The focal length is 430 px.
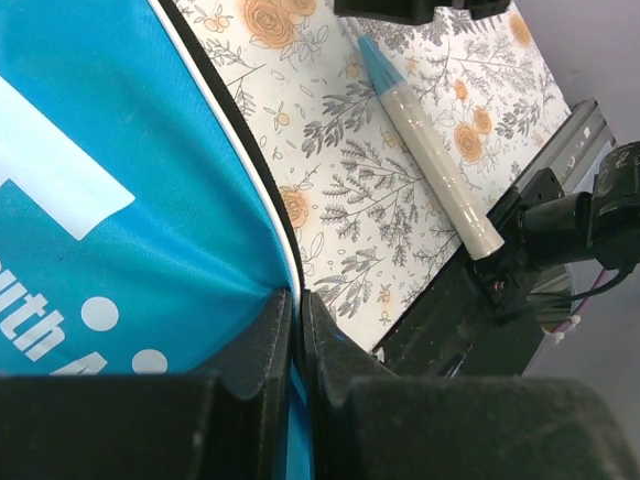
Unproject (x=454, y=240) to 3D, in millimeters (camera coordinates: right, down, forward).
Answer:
(117, 1, 381)

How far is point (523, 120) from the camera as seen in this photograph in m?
0.494

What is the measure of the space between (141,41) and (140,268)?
77 millimetres

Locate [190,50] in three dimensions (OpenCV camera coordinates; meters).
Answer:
(-0.044, -0.065, 0.146)

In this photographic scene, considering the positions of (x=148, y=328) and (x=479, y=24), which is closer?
(x=148, y=328)

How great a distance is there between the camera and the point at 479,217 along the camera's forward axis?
37.4cm

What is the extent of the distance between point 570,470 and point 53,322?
0.150 meters

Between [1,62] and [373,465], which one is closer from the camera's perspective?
[373,465]

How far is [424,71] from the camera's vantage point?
408 mm

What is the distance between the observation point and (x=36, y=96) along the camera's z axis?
14.1 cm

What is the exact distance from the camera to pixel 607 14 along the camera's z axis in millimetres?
539

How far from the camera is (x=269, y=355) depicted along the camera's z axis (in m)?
0.088

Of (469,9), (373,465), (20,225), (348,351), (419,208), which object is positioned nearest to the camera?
(373,465)

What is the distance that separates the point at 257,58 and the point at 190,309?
0.714 ft

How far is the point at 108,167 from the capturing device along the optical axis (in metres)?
0.142

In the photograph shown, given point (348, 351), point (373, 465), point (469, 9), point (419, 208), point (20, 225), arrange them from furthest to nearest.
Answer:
point (419, 208)
point (469, 9)
point (20, 225)
point (348, 351)
point (373, 465)

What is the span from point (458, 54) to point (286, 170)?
0.264 m

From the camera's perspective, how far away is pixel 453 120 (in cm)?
41.7

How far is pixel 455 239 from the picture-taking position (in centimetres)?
38.2

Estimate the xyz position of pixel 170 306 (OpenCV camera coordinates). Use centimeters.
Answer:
(-5.0, 2.2, 14.3)

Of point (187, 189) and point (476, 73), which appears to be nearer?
point (187, 189)

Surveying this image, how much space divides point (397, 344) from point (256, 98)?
0.203 m

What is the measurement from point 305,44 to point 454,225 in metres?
0.195
